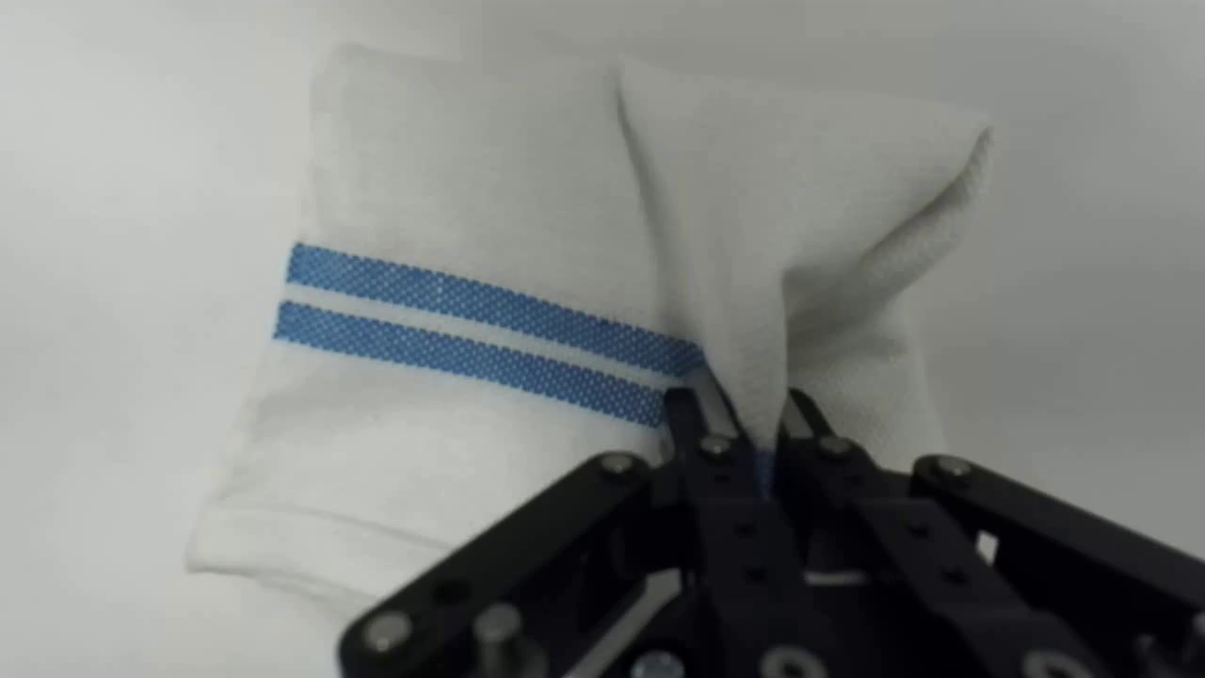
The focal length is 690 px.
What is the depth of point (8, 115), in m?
0.222
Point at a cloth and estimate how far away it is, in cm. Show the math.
Position in the image: (587, 232)
Edges: (280, 308), (924, 398)
Size in pixels = sqrt((924 - 280)^2 + (398 - 308)^2) = 650 px
Physical size ≈ 17.1 cm
Depth = focal length * physical size / size in pixels = 690 * 17.1 / 650 = 18.2 cm
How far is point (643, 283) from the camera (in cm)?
17.7
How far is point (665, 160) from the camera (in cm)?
16.7
